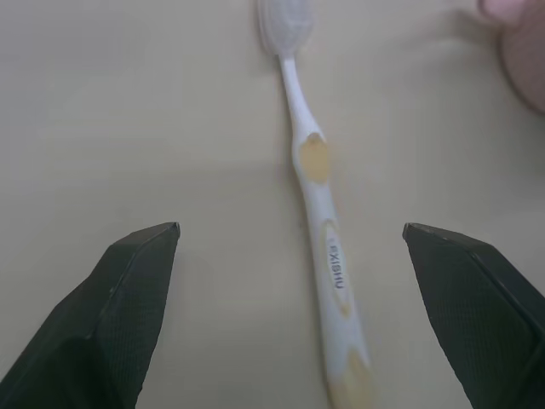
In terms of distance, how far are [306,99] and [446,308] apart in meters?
0.10

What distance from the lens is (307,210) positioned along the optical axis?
13.2cm

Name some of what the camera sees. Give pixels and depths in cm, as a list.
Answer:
- toothbrush [319, 196]: 13.2 cm

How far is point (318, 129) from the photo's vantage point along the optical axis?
13.9 centimetres

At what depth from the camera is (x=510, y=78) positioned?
6.95 inches

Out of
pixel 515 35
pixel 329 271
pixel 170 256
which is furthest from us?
pixel 515 35

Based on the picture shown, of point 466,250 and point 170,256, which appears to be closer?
point 466,250

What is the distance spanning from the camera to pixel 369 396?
11.5cm

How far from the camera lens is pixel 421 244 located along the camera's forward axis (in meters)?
0.09

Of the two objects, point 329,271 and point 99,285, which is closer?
point 99,285

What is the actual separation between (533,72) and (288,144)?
0.456ft

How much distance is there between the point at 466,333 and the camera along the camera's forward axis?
7.1 cm

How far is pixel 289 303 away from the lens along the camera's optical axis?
0.406 ft

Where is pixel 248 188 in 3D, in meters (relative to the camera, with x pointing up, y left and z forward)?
(0.007, 0.010, 0.133)

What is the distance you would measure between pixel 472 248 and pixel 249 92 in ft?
0.34

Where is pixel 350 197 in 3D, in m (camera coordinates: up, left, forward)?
(0.003, -0.031, 0.136)

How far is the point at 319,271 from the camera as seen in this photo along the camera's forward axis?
125mm

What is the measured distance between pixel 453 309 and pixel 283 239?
6.7 cm
